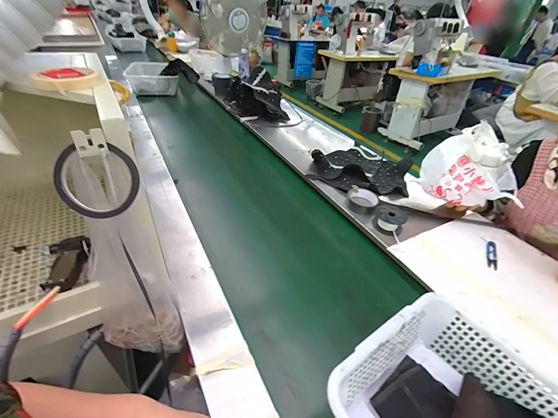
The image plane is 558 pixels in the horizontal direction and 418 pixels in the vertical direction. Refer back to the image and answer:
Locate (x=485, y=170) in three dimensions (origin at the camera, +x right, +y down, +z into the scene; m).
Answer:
(0.551, -0.104, 0.714)

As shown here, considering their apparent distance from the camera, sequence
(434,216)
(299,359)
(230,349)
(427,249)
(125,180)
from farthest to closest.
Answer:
(434,216) > (427,249) > (299,359) > (230,349) > (125,180)

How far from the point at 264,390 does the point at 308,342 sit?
0.161m

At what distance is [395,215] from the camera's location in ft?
2.403

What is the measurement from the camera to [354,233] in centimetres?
78.3

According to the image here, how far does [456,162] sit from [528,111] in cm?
201.6

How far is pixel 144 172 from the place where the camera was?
2.833 ft

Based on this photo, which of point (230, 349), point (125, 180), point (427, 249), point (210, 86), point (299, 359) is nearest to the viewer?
point (125, 180)

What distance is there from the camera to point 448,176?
2.427 feet

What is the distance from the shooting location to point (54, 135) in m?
0.666

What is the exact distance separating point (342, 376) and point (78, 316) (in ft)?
1.430

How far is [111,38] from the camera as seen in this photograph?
7.118ft

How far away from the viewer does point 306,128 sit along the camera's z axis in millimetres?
1281

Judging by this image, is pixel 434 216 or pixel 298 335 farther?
pixel 434 216

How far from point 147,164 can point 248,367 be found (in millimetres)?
727

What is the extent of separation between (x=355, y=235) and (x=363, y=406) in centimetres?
43.5

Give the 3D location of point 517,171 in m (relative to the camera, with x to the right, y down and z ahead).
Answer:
(0.702, -0.110, 0.786)

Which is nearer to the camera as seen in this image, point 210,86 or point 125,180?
point 125,180

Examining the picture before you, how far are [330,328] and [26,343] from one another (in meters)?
0.527

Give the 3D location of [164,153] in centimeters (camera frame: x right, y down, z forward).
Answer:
(-43.9, -21.3, 102.3)

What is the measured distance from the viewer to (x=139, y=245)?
0.439m

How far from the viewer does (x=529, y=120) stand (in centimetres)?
207.4

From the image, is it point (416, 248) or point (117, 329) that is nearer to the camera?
point (117, 329)
